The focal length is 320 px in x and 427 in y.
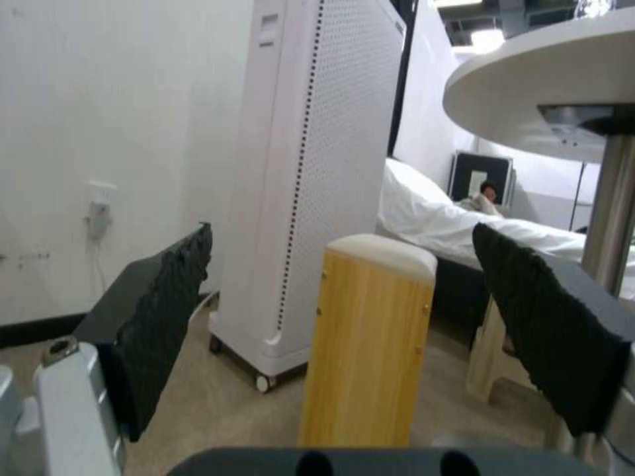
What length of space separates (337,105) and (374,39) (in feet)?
0.861

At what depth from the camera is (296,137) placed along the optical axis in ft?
2.951

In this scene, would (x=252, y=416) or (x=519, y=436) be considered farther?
(x=519, y=436)

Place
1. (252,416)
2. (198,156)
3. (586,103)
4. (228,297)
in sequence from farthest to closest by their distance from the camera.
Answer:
1. (198,156)
2. (228,297)
3. (252,416)
4. (586,103)

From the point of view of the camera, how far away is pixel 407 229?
195.0 cm

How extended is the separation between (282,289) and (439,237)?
1205 mm

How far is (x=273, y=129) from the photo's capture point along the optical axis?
0.952 m

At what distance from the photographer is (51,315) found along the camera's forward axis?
38.55 inches

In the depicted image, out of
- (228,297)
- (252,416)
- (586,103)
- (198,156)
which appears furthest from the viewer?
(198,156)

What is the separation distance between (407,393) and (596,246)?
1.454 ft

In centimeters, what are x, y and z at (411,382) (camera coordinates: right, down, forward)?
(18.4, 21.6, 63.8)

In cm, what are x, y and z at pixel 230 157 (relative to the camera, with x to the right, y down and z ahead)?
(-39.5, -27.2, 144.5)

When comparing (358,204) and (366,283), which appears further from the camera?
(358,204)

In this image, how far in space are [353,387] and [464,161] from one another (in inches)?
179.12

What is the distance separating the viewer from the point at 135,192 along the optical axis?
1133 mm

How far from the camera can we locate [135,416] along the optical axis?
7.3 cm

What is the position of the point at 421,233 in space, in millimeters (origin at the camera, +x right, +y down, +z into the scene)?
(607, -17, 1901)

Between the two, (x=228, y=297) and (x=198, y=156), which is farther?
(x=198, y=156)

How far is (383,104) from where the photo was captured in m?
1.204

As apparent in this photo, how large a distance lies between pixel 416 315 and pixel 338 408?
0.231m

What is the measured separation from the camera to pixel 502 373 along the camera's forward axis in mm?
1206

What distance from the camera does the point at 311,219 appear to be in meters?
0.982

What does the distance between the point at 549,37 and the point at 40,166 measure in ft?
3.999
